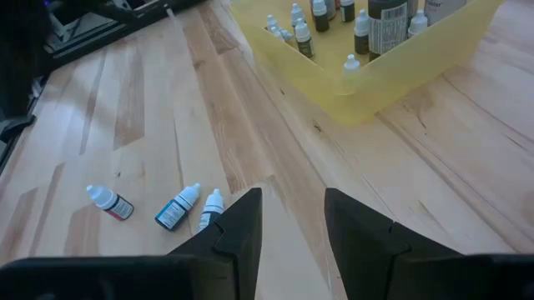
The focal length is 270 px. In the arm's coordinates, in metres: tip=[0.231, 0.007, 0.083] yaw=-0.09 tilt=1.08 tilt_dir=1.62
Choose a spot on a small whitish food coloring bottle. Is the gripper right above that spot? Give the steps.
Small whitish food coloring bottle: at (214, 207)
Going straight down, the gripper lands at: (323, 272)
Offset right in the picture ≈ -0.082 m
Offset up in the picture ≈ 0.054 m
Picture right, in the arm's axes = (cos(yaw), sin(yaw)) = (cos(-0.09), sin(-0.09)) = (0.996, -0.090)
Picture up, in the arm's axes = (-sin(yaw), cos(yaw)) = (0.090, 0.996)
Move = offset right · picture right + offset up · picture up = -0.082 · (0.996, -0.090) + 0.054 · (0.090, 0.996) = (-0.077, 0.061) m
Target = tip + move = (0.231, 0.007) + (-0.077, 0.061) = (0.154, 0.068) m
Distance to move = √((-0.077)² + 0.061²) = 0.098 m
Lined up (within 0.02 m)? 0.098 ≥ 0.02, so no
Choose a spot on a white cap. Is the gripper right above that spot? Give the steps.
White cap: at (359, 27)
Going straight down, the gripper lands at: (323, 272)
Offset right in the picture ≈ 0.076 m
Offset up in the picture ≈ 0.241 m
Picture right, in the arm's axes = (cos(yaw), sin(yaw)) = (cos(-0.09), sin(-0.09)) = (0.996, -0.090)
Picture up, in the arm's axes = (-sin(yaw), cos(yaw)) = (0.090, 0.996)
Move = offset right · picture right + offset up · picture up = 0.076 · (0.996, -0.090) + 0.241 · (0.090, 0.996) = (0.097, 0.233) m
Target = tip + move = (0.231, 0.007) + (0.097, 0.233) = (0.328, 0.240) m
Distance to move = √(0.097² + 0.233²) = 0.252 m
Lined up (within 0.02 m)? 0.252 ≥ 0.02, so no
